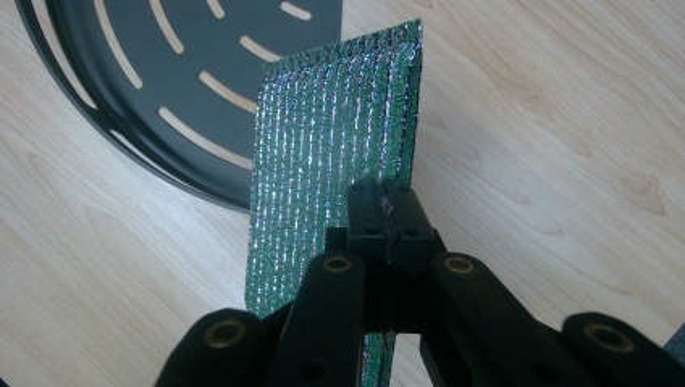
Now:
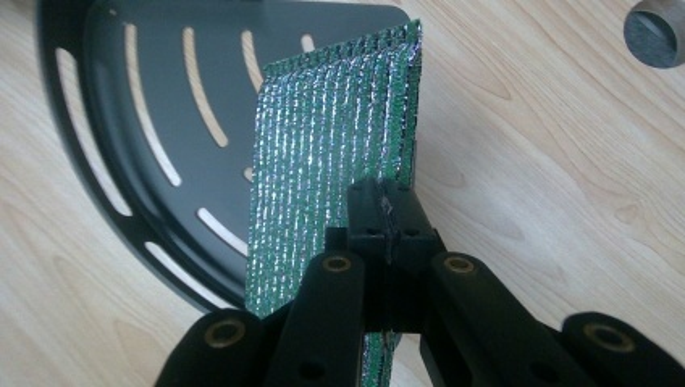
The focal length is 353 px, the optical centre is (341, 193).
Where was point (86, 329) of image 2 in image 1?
[61, 217]
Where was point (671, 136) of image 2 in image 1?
[565, 41]
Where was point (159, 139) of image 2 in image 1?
[123, 49]
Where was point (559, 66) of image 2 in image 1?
out of view
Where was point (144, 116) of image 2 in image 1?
[109, 29]
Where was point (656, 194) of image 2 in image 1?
[554, 89]
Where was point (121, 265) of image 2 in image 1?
[92, 160]
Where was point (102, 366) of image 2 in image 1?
[77, 249]
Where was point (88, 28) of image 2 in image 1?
out of view
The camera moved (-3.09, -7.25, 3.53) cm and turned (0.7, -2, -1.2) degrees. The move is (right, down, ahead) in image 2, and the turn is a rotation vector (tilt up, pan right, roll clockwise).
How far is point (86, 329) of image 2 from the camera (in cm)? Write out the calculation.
Match in image 1: (61, 217)
Lens distortion: small
Without the rotation = (61, 217) rotated by (-0.7, 2, 1.2) degrees = (80, 215)
Shift in y = 215 − 329 = -114 px
Pixels from centre = 215 − 193 = 22 px
Depth = (focal length × move down − pixels from centre × move ahead) / shift = (353 × (-7.25) − 22 × 3.53) / (-114) = (-2559.25 − 77.66) / (-114) = -2636.91 / (-114) = 23.1 cm
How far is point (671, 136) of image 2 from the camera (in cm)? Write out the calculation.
Match in image 1: (565, 41)
Lens distortion: small
Without the rotation = (565, 41) rotated by (-0.7, 2, 1.2) degrees = (585, 48)
Shift in y = 48 − 136 = -88 px
Pixels from centre = 48 − 193 = -145 px
Depth = (focal length × move down − pixels from centre × move ahead) / shift = (353 × (-7.25) − (-145) × 3.53) / (-88) = (-2559.25 − (-511.85)) / (-88) = -2047.4 / (-88) = 23.3 cm
